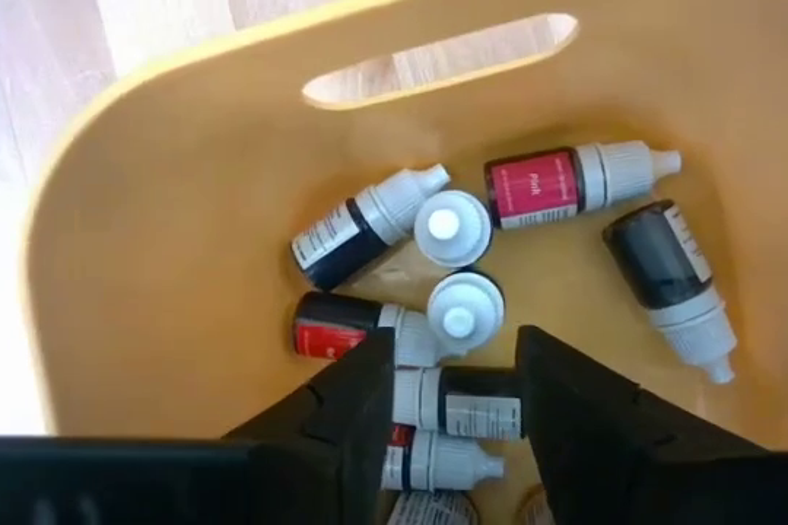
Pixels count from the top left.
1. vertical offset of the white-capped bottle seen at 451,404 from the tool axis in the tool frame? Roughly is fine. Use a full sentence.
In the tool frame, the up-or-down offset from the tool line to the white-capped bottle seen at 451,404 is 2 cm down.
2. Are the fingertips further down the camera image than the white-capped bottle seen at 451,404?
No.
